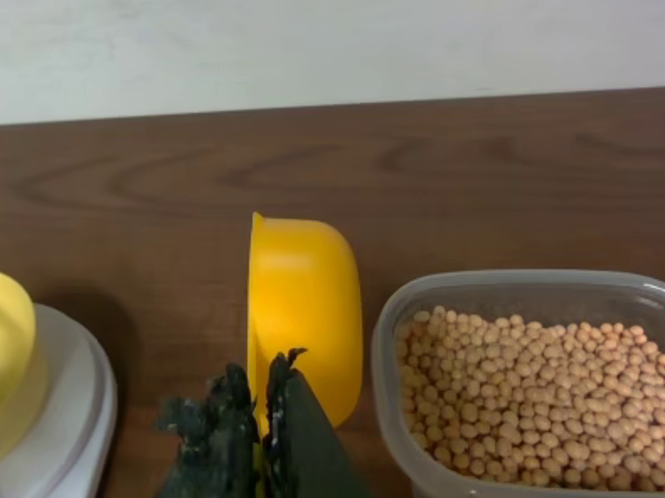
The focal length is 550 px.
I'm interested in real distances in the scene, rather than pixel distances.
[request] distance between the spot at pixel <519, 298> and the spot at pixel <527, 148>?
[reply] It's about 232 millimeters.
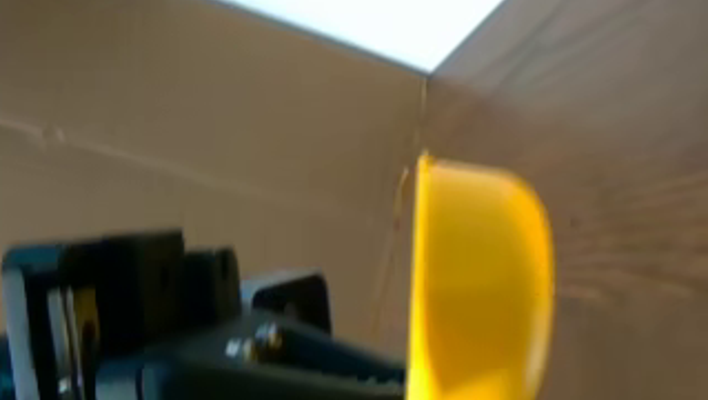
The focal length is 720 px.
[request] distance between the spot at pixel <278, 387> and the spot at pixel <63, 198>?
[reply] It's about 763 millimeters.
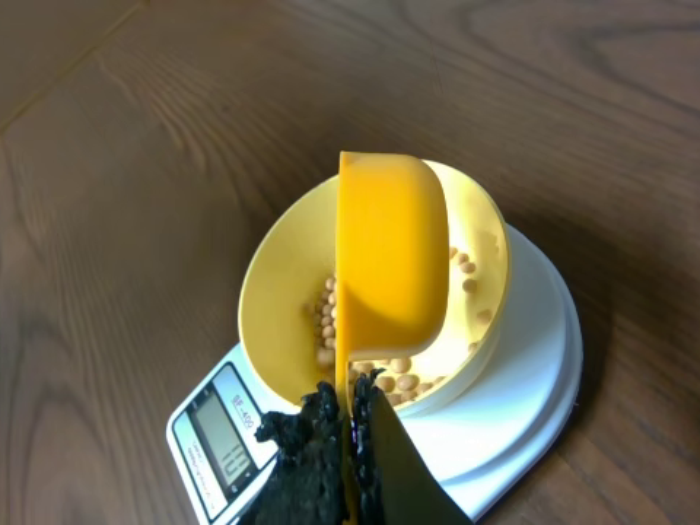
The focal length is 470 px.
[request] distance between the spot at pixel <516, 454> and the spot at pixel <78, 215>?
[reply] It's about 483 millimeters.
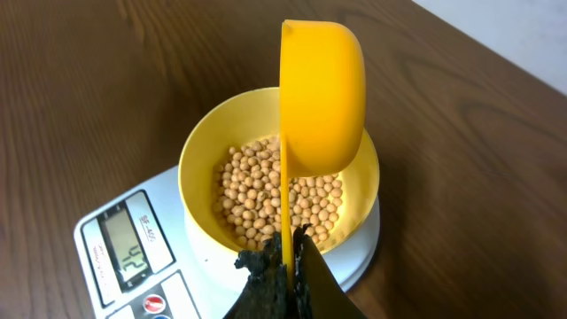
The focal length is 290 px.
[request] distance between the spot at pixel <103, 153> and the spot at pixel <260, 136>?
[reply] It's about 161 millimeters.
